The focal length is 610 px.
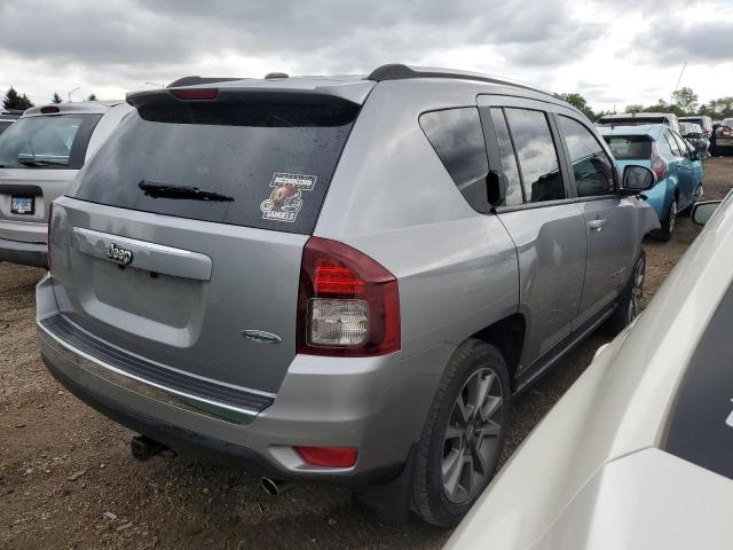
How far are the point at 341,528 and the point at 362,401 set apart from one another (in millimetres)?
928

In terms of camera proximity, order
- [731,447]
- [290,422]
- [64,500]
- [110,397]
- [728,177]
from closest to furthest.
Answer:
[731,447] → [290,422] → [110,397] → [64,500] → [728,177]

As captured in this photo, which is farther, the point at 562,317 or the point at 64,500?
the point at 562,317

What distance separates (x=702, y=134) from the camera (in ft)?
74.1

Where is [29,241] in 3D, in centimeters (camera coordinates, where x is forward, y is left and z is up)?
(525, 293, 29)

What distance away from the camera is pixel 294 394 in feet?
6.28

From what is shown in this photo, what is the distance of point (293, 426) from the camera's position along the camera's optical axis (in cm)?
192

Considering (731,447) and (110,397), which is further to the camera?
(110,397)

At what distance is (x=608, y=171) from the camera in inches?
159

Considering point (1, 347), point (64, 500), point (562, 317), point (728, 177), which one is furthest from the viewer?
point (728, 177)

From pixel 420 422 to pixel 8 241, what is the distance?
471 centimetres

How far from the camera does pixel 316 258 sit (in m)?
1.88

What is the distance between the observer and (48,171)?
17.6ft

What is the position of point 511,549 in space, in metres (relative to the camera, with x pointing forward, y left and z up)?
(0.98, -0.23, -0.44)

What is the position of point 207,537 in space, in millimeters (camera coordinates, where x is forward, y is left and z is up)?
(2479, 650, -1076)

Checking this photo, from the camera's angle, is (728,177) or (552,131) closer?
(552,131)

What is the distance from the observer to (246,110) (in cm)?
225

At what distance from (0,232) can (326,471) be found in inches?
188

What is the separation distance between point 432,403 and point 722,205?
1212 mm

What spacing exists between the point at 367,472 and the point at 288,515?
801mm

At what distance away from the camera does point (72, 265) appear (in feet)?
8.21

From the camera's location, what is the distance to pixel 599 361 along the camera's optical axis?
62.0 inches

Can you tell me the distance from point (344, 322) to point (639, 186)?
10.1 feet
